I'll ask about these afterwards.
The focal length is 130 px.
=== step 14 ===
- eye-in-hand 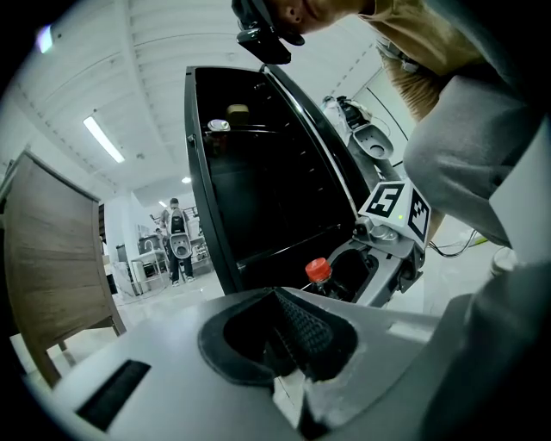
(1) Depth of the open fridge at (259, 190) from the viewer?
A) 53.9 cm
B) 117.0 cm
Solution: A) 53.9 cm
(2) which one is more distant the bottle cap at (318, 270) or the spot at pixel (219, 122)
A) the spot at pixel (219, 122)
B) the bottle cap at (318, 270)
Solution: A) the spot at pixel (219, 122)
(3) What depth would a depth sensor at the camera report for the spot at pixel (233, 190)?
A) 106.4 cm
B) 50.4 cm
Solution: B) 50.4 cm
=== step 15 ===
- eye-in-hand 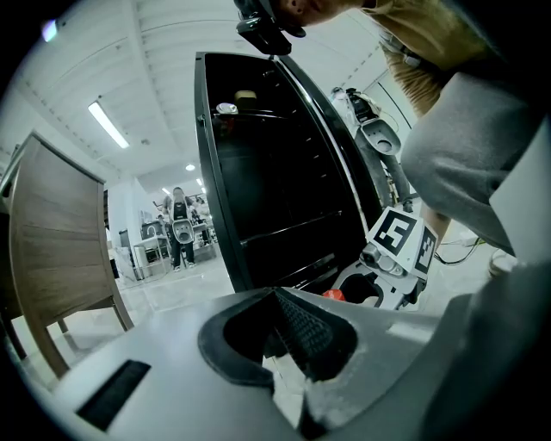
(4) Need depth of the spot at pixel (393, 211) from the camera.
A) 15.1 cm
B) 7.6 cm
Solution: A) 15.1 cm
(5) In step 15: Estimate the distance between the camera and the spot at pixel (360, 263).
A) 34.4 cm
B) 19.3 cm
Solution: B) 19.3 cm
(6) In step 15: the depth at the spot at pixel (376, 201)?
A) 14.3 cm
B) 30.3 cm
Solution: B) 30.3 cm
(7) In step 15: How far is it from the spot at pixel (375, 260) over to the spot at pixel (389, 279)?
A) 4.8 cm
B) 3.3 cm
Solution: B) 3.3 cm
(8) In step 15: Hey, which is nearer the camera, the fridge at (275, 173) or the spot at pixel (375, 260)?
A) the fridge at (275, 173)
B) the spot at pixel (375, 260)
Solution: B) the spot at pixel (375, 260)
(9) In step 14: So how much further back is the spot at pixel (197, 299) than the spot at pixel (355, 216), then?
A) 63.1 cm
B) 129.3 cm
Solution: A) 63.1 cm
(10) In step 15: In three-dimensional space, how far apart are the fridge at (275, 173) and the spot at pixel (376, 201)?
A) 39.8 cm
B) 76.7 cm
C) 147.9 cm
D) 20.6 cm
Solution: A) 39.8 cm
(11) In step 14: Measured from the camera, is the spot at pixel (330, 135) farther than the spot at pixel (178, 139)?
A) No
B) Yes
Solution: A) No
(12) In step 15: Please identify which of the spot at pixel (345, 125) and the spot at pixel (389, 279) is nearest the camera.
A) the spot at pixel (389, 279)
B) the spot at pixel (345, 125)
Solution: A) the spot at pixel (389, 279)
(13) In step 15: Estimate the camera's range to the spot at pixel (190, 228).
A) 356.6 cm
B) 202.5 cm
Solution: B) 202.5 cm
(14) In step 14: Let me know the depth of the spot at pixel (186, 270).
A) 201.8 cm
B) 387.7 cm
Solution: A) 201.8 cm
